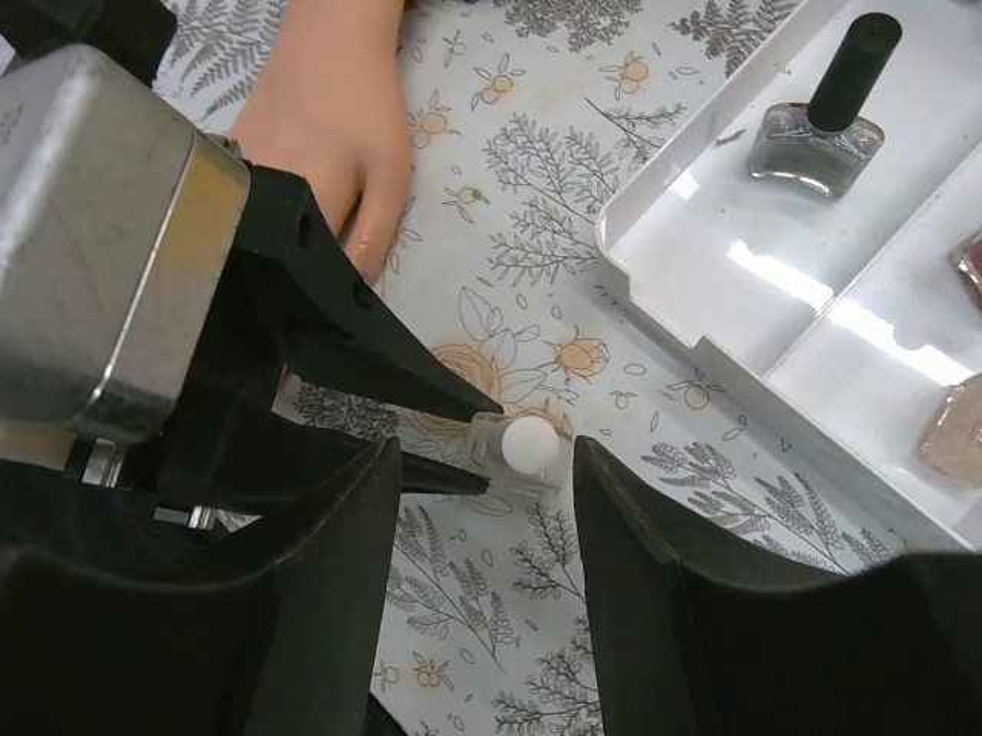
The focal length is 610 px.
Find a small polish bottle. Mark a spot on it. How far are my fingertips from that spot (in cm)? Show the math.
Where the fingertips would meet: at (485, 452), depth ~ 14.9 cm
Small polish bottle: at (817, 144), depth ~ 21.2 cm
Forward = object depth - fingertip depth = 21.2 - 14.9 = 6.3 cm
Right of the fingertips ~ 11.7 cm
Down from the fingertips ~ -10.1 cm
Total distance = sqrt(forward**2 + right**2 + down**2) = sqrt(6.3**2 + 11.7**2 + (-10.1)**2) = 16.7 cm
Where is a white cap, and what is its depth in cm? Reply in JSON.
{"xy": [530, 440], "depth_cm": 16.4}
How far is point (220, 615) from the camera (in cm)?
5.2
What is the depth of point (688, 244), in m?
0.242
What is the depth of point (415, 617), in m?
0.232
